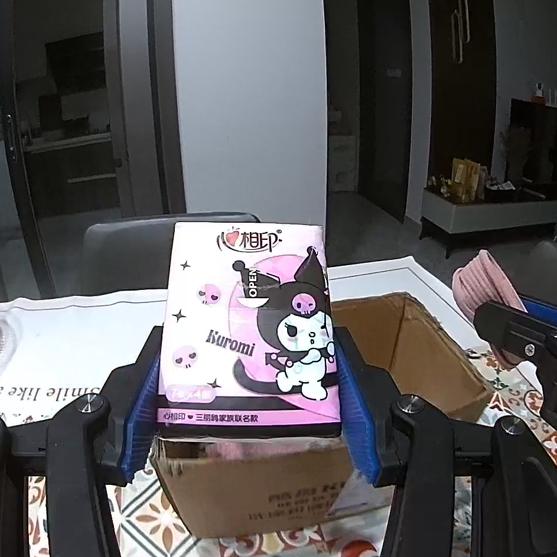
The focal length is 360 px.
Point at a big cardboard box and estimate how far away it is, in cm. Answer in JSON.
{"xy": [222, 498], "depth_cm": 19.4}
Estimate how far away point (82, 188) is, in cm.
311.4
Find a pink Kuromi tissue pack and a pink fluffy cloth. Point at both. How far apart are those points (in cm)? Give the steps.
Pink Kuromi tissue pack: at (248, 354), depth: about 9.4 cm
Pink fluffy cloth: at (481, 282), depth: about 14.0 cm
Difference across the image: about 10.6 cm
Depth difference = 14.0 - 9.4 = 4.6 cm
Straight-line distance = sqrt(difference across the image^2 + depth difference^2) = sqrt(10.6^2 + 4.6^2) = 11.6 cm
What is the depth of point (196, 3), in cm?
111.5
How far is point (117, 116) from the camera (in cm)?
146.3
